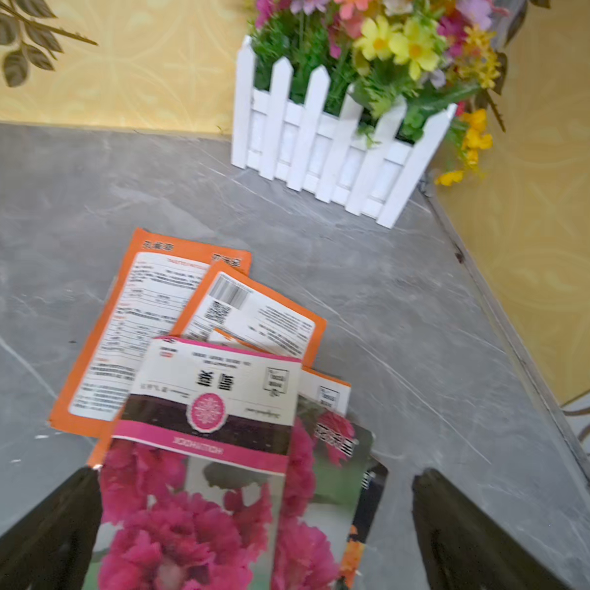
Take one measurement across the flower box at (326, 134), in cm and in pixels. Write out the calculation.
Actual size ≈ 20.0 cm
Opposite edges: (234, 104), (425, 167)
Size in pixels = sqrt((425 - 234)^2 + (167 - 104)^2) = 201 px
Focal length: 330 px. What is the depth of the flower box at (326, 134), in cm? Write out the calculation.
Distance from the camera = focal length * actual size / size in pixels = 330 * 20.0 / 201 = 32.8 cm
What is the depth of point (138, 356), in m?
0.255
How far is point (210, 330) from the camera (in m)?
0.267
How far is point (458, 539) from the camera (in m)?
0.076
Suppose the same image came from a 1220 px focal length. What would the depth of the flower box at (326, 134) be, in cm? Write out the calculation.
Distance from the camera = focal length * actual size / size in pixels = 1220 * 20.0 / 201 = 121.4 cm
